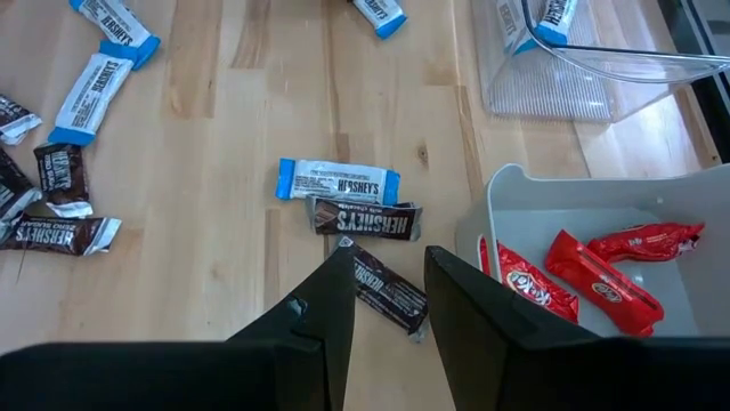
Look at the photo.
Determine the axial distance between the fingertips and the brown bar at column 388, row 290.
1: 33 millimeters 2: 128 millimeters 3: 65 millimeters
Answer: 2: 128 millimeters
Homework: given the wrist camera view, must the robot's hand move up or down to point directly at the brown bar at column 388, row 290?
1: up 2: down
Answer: 2: down
